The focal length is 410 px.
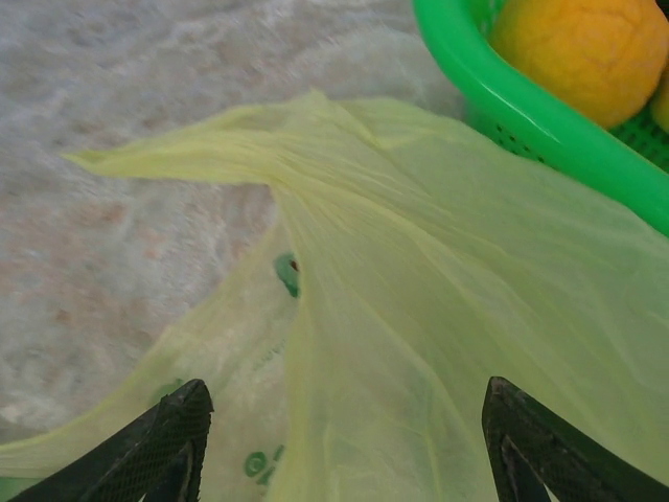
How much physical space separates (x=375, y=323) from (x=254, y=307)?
0.216 ft

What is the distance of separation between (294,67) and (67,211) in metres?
0.157

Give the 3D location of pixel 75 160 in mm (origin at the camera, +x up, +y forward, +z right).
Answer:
(54, 242, -157)

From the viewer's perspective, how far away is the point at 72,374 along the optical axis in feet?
0.706

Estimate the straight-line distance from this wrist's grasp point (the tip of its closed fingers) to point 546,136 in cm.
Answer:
9.6

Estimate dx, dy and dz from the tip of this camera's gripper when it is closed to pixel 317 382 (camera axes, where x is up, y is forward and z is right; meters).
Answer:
(-0.026, 0.095, -0.012)

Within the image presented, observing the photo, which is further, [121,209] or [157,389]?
[121,209]

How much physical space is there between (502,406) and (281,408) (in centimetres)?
14.2

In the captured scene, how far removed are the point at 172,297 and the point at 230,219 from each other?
52 mm

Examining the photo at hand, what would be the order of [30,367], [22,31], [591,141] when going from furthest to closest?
[22,31], [30,367], [591,141]

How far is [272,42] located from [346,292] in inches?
6.37

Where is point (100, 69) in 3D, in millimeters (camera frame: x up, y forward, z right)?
(114, 254, -149)

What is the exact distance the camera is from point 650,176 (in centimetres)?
11.6

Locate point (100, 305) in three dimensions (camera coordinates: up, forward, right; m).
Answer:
(-0.030, 0.222, -0.130)

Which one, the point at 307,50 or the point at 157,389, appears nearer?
the point at 157,389

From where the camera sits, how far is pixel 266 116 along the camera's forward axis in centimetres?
22.6

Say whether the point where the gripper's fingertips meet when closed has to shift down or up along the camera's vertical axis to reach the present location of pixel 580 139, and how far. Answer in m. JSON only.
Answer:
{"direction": "up", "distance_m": 0.068}

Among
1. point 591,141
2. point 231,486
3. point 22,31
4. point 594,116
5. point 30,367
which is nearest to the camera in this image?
point 591,141

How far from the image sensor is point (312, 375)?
191 mm

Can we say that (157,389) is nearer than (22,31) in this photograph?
Yes

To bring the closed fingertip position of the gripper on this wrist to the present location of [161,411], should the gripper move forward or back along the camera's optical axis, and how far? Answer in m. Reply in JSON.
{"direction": "back", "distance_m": 0.019}

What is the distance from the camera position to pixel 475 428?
0.575 ft

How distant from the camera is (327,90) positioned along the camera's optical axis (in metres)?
0.236

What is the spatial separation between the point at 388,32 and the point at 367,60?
0.071 ft

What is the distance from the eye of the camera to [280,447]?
0.198 meters

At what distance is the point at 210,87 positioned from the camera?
0.244 meters

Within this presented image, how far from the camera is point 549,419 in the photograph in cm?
7.0
